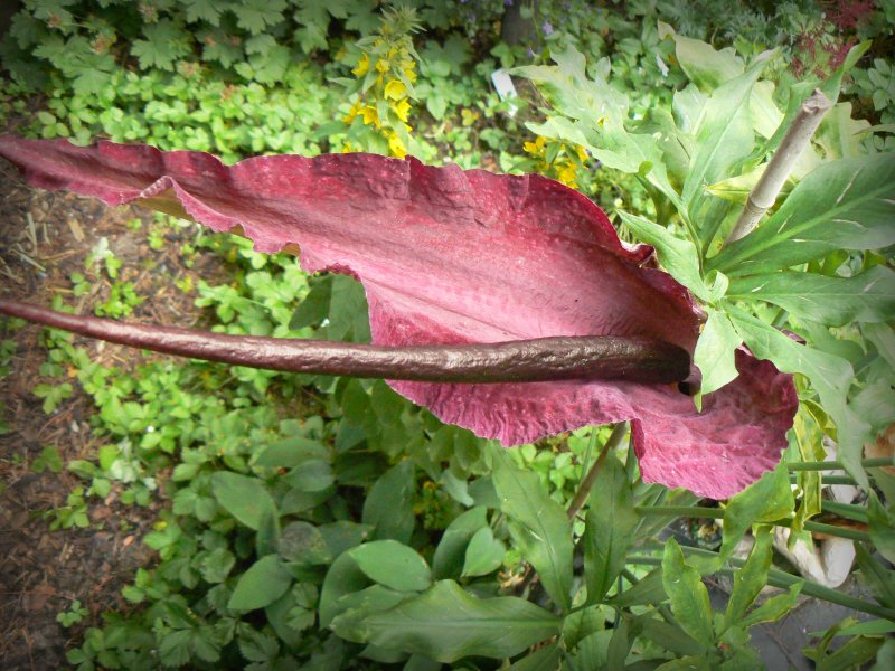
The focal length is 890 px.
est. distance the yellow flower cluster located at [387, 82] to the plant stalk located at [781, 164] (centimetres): 46.6
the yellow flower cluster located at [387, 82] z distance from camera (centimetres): 85.5
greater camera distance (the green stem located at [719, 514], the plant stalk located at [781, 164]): green stem
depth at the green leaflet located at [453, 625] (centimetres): 62.4
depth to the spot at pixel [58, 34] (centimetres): 112.0
